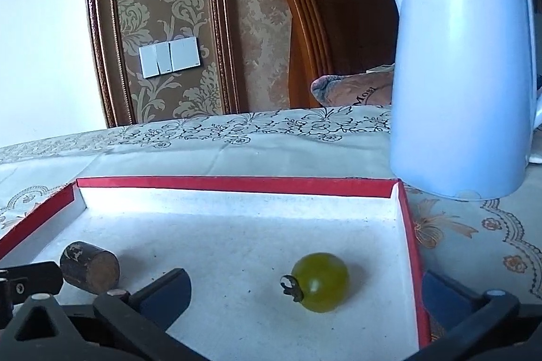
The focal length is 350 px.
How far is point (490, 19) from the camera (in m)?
0.236
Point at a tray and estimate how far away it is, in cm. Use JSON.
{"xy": [237, 233], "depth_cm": 26.5}
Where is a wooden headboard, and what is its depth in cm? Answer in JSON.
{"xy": [344, 17], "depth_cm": 117.0}
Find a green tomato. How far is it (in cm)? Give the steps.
Location: (318, 279)
Endpoints: (299, 303), (340, 259)
Size in pixels = √((340 - 299)² + (303 - 259)²) = 60 px
Physical size ≈ 3.2 cm
Distance from the camera = focal length · physical size / size in pixels = 350 · 3.2 / 60 = 18.7 cm
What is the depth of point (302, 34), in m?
1.074
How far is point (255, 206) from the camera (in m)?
0.281
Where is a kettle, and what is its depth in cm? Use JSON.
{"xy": [467, 112], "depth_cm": 27.2}
